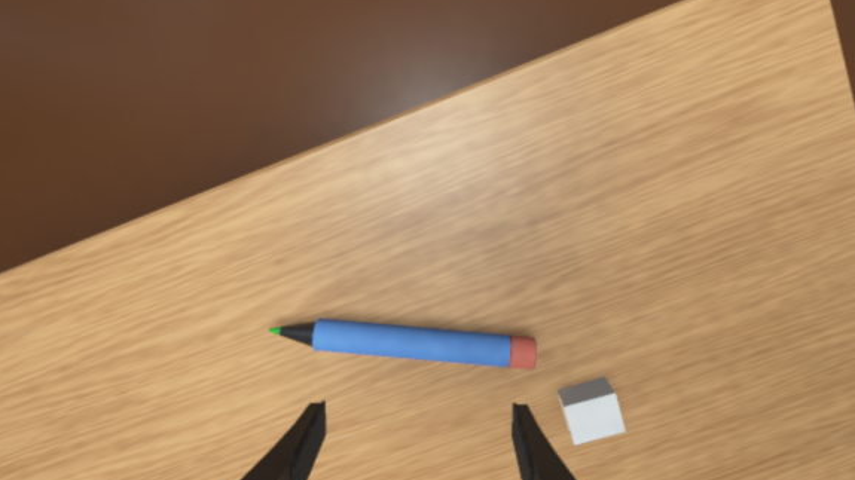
1. is it lined up with the block at (591,410) within 2in or not
Return JSON.
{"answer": false}
2. Which way is pixel (828,140), left or right of the gripper jaws? Return JSON.
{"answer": "right"}
3. if the hand moves 2in straight ahead, does it still fall short of pixel (828,140)
Return JSON.
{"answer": true}
4. Are my finger tips less than 2in off from the marker at (414,342)? Return JSON.
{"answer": false}
5. Along the gripper's pointing direction, would pixel (604,82) lie beyond a 1.6in advance? Return JSON.
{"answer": true}
